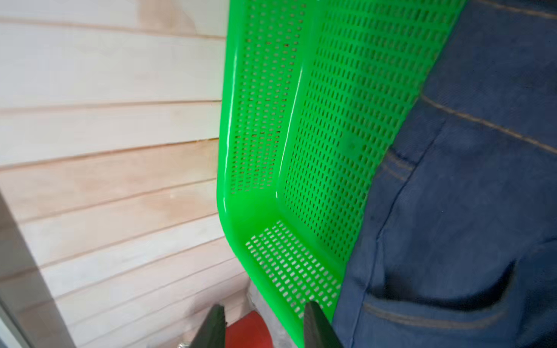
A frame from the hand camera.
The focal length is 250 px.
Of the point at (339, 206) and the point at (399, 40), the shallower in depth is the point at (399, 40).
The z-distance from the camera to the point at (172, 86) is 0.271 meters.
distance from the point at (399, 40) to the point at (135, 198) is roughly 0.337 meters
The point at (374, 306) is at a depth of 0.175 meters.
